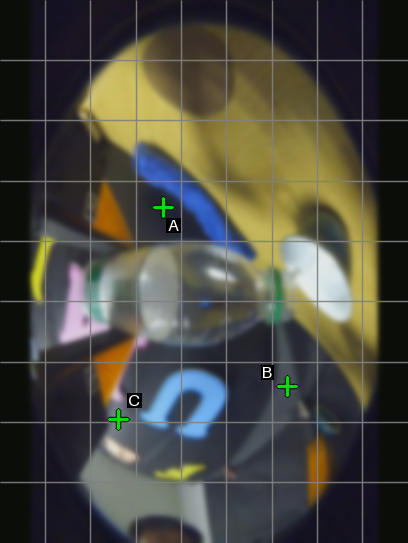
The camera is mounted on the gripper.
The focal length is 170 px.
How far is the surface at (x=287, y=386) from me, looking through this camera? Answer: 437 mm.
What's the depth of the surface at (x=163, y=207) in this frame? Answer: 404 mm.
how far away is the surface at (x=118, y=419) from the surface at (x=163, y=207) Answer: 719 mm.
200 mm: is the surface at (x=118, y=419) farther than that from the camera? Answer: Yes.
